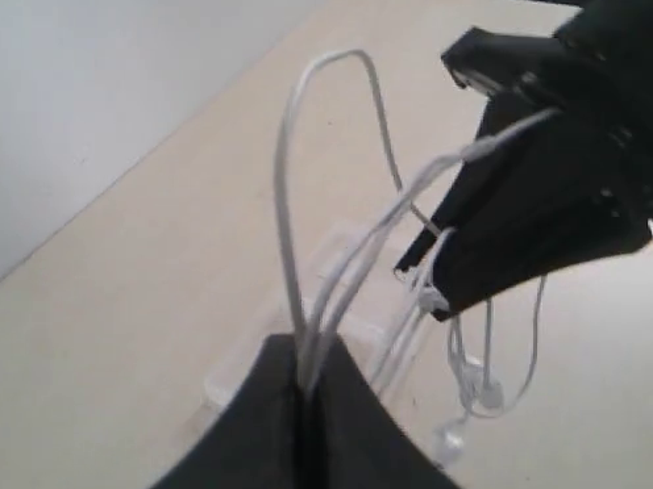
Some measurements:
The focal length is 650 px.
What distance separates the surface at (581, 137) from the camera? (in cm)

19.5 cm.

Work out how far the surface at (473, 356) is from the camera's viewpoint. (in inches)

17.8 in.

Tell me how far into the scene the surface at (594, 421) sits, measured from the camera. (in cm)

41.5 cm.

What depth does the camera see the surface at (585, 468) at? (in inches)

15.5 in.

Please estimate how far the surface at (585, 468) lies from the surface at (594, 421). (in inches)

1.3 in.

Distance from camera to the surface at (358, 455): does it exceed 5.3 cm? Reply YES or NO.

YES.

